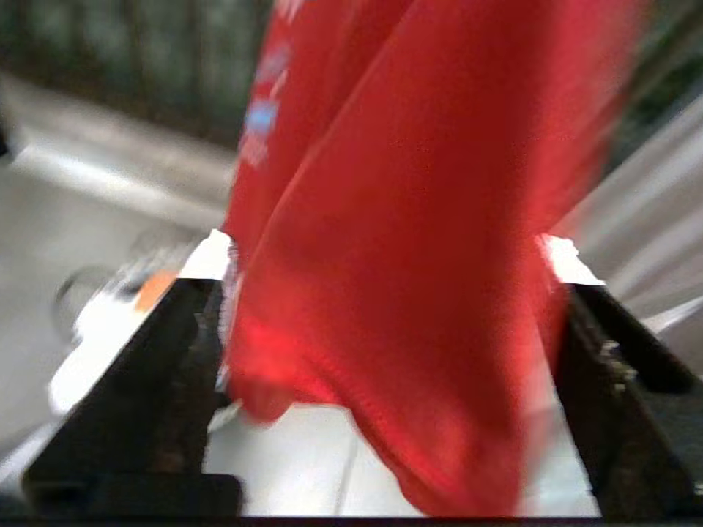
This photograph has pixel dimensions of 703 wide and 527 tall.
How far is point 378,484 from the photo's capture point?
99.8 cm

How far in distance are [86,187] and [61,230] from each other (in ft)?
0.44

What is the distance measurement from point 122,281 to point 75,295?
1.109 feet

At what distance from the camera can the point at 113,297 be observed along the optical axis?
0.83 meters

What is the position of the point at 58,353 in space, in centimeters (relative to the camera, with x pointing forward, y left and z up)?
(104.5, 65.8, -20.3)

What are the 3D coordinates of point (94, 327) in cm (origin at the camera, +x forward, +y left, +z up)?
(80.0, 43.9, -10.9)

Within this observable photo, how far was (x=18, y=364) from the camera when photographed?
102.7 cm

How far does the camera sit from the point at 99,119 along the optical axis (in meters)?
1.06

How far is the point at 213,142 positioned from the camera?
1.09 metres

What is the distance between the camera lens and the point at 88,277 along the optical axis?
112.6 centimetres

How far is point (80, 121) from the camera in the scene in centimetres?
105.9

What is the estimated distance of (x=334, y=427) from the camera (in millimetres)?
1016

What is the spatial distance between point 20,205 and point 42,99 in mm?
285

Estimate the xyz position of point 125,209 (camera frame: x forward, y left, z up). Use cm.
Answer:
(122.1, 58.9, 14.1)

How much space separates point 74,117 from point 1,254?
0.38 m

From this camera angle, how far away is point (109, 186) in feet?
4.04
